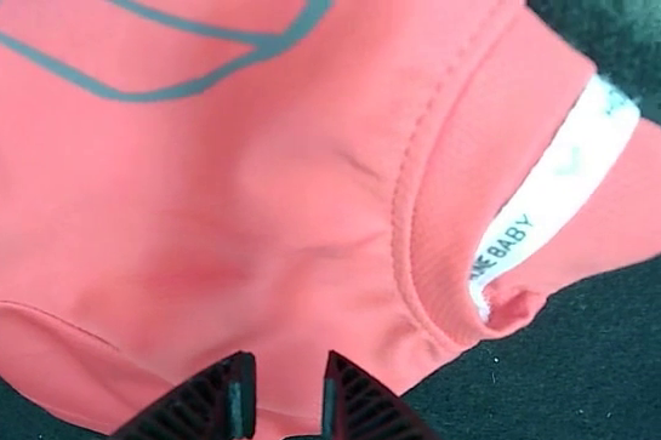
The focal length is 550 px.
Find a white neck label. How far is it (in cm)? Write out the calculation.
Location: (546, 205)
Edges: (475, 305), (621, 92)
Size in the image = √((621 - 475)² + (305 - 92)²) = 258 px
True size ≈ 5.2 cm
Distance from the camera = focal length · true size / size in the image = 550 · 5.2 / 258 = 11.1 cm
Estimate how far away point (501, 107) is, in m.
0.10
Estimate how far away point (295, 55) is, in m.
0.11
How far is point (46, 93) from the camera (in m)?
0.13
